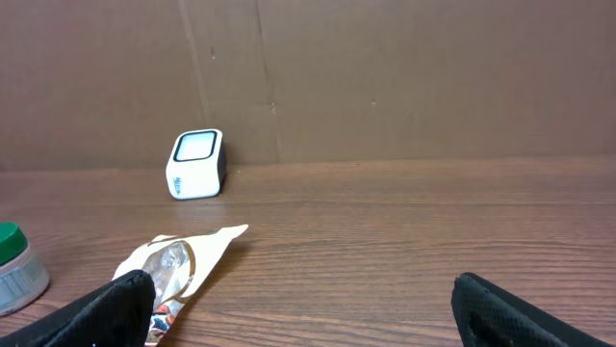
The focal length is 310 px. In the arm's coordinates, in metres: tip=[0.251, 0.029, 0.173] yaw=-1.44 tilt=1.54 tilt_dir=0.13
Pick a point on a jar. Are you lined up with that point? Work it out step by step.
Jar: pixel (24, 278)
Where the gripper would land, going straight down: below the picture
Gap right in the picture ~ -0.328 m
Gap up in the picture ~ 0.183 m
Picture right, in the arm's axes = (cos(yaw), sin(yaw)) = (cos(-1.44), sin(-1.44)) = (0.130, -0.991)
Picture up, in the arm's axes = (-sin(yaw), cos(yaw)) = (0.991, 0.130)
Move = gap right * picture right + gap up * picture up = -0.328 * (0.130, -0.991) + 0.183 * (0.991, 0.130) = (0.139, 0.349) m
Goal = tip + move = (0.251, 0.029) + (0.139, 0.349) = (0.390, 0.378) m
Length of the move = sqrt(0.139**2 + 0.349**2) = 0.376 m
Lined up (within 0.02 m)? 0.376 >= 0.02, so no
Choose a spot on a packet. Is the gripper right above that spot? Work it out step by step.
Packet: pixel (178, 258)
Where the gripper would land, going straight down: below the picture
Gap right in the picture ~ -0.153 m
Gap up in the picture ~ 0.192 m
Picture right, in the arm's axes = (cos(yaw), sin(yaw)) = (cos(-1.44), sin(-1.44)) = (0.130, -0.991)
Picture up, in the arm's axes = (-sin(yaw), cos(yaw)) = (0.991, 0.130)
Move = gap right * picture right + gap up * picture up = -0.153 * (0.130, -0.991) + 0.192 * (0.991, 0.130) = (0.170, 0.177) m
Goal = tip + move = (0.251, 0.029) + (0.170, 0.177) = (0.421, 0.206) m
Length of the move = sqrt(0.170**2 + 0.177**2) = 0.245 m
Lined up (within 0.02 m)? 0.245 >= 0.02, so no
